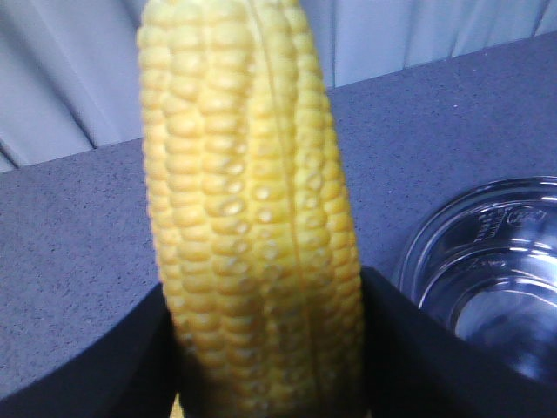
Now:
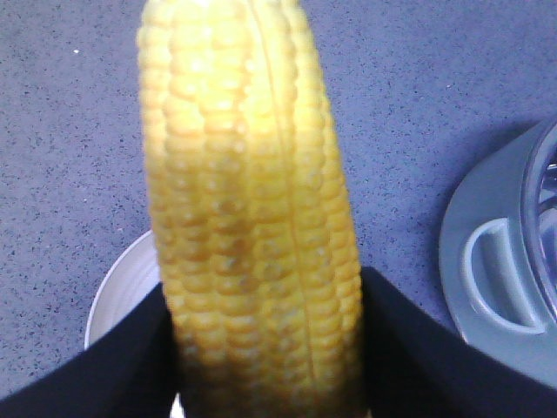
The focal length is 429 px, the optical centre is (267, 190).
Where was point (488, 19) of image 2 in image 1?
[423, 129]
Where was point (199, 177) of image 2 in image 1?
moved
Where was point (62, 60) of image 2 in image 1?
[79, 222]
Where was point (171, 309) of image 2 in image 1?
on the gripper
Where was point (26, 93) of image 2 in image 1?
[52, 251]
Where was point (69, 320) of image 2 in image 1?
out of view
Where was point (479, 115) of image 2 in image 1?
[420, 214]
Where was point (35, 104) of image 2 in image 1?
[57, 258]
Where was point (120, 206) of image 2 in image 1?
hidden
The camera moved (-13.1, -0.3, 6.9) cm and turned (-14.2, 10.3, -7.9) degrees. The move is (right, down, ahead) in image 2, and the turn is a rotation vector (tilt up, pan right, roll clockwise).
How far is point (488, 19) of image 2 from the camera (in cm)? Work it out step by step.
Same point in image 1: (423, 129)
Lens distortion: small
Corrected for the turn = (423, 129) rotated by (14.2, -10.3, 7.9) degrees = (361, 38)
Parallax in x = 361 − 488 = -127 px
Pixels from centre = 361 − 267 = 94 px
Depth = (focal length × move right − pixels from centre × move ahead) / parallax = (429 × (-13.1) − 94 × 6.9) / (-127) = (-5619.9 − 648.6) / (-127) = -6268.5 / (-127) = 49.4 cm
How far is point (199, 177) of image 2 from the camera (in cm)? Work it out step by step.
Same point in image 1: it moved, so can't triangulate
Estimated depth ≈ 8.7 cm
